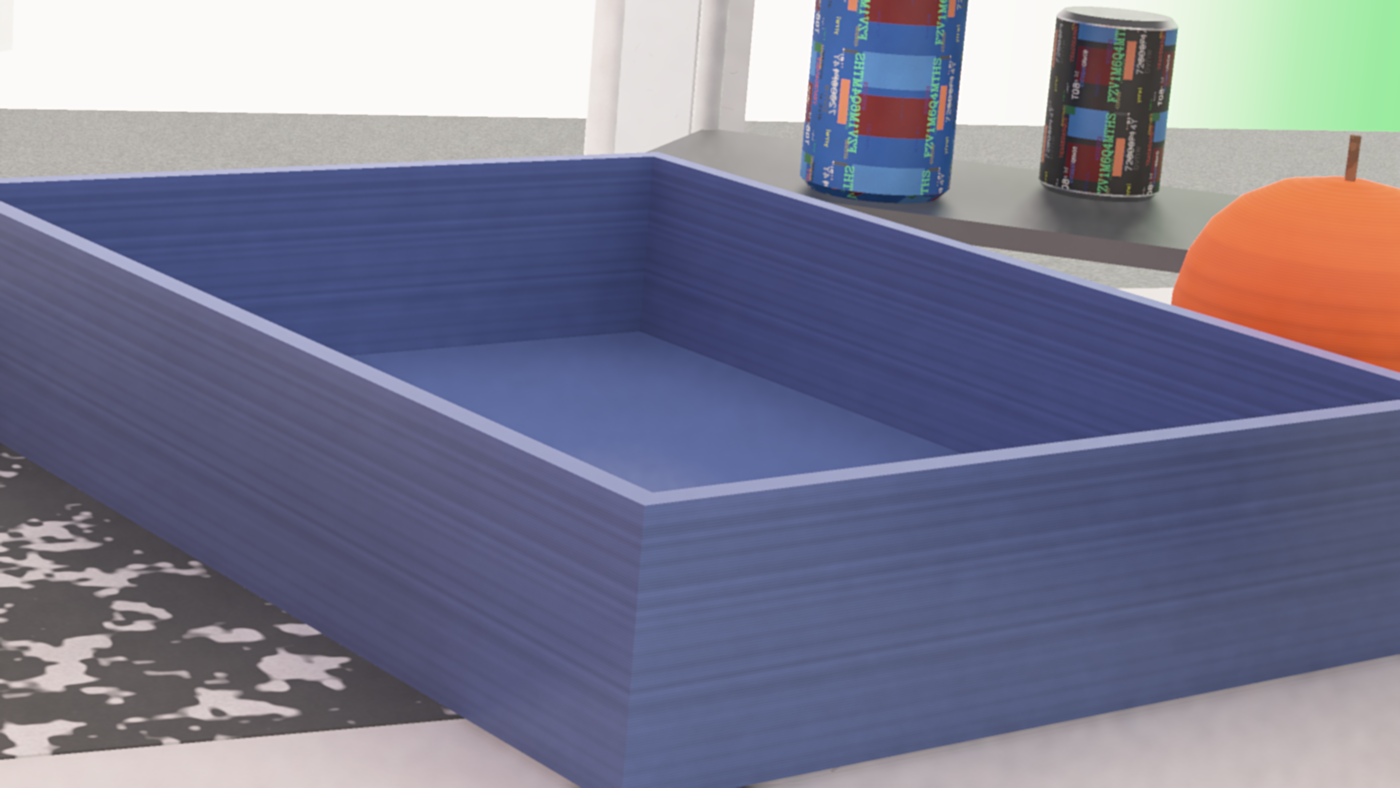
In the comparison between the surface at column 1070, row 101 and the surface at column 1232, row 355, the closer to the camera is the surface at column 1232, row 355.
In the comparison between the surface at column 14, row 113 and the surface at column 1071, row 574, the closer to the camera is the surface at column 1071, row 574.
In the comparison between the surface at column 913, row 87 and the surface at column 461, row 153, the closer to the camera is the surface at column 913, row 87.
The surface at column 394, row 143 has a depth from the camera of 5.03 m.
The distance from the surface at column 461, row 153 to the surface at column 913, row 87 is 3.30 m.
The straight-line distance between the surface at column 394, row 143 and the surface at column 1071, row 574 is 4.59 m.
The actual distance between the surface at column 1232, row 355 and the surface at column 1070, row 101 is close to 1.23 m.
